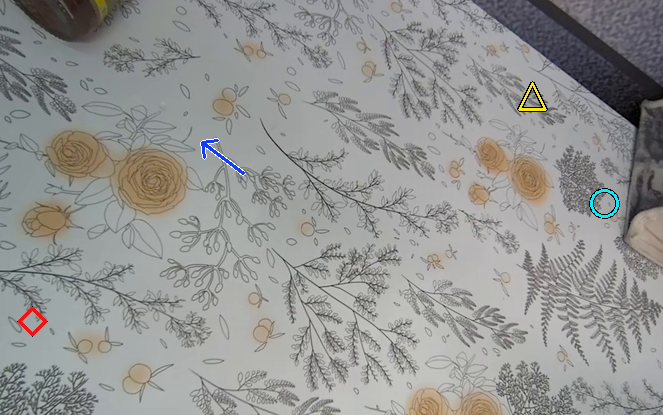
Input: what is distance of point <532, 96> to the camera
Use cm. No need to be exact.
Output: approx. 36 centimeters
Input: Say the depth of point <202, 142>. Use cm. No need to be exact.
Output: approx. 25 centimeters
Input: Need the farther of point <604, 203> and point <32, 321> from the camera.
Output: point <604, 203>
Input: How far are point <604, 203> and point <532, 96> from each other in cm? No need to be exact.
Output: approx. 11 centimeters
